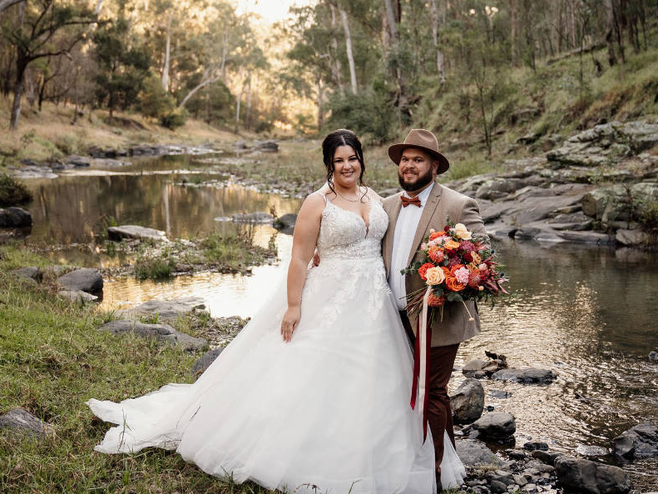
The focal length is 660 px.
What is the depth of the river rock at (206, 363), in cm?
674.2
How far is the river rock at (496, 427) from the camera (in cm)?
567.6
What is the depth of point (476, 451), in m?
5.18
